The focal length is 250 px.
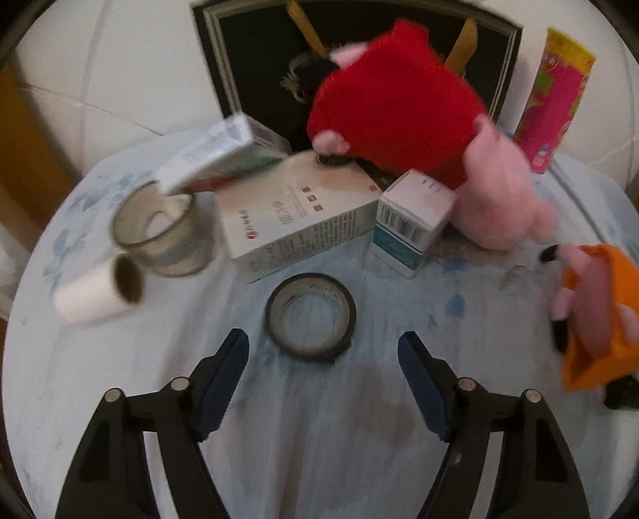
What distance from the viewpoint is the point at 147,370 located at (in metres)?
0.15

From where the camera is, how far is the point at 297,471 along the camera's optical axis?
0.369ft

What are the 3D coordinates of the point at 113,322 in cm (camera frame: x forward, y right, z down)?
(16.8, -18.8, 5.5)

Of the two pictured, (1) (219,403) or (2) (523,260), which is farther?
(2) (523,260)

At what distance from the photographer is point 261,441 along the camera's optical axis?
12.3 centimetres

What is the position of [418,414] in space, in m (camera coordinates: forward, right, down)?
(0.127, 0.062, 0.096)

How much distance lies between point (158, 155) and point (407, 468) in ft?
1.48

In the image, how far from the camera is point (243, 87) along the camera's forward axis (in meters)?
0.17

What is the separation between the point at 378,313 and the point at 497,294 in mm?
101

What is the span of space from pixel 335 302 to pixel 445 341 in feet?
0.27

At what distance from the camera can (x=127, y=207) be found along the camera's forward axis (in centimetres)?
18.4

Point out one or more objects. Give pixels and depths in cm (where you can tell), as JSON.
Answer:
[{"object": "glass cup", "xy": [158, 232]}, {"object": "slim box", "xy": [215, 155]}, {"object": "black remote", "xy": [627, 394]}, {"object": "black tape roll", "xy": [310, 317], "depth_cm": 16.4}, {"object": "red-dressed pig plush", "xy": [404, 126]}, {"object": "white paper roll", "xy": [96, 294]}]

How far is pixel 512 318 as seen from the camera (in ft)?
0.49

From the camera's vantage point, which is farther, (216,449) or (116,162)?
(116,162)

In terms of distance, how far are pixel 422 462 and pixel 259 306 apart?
0.507 feet

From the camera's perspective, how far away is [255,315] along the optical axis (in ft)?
0.55

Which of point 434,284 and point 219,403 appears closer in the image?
point 219,403

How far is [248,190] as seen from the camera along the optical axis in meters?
0.18
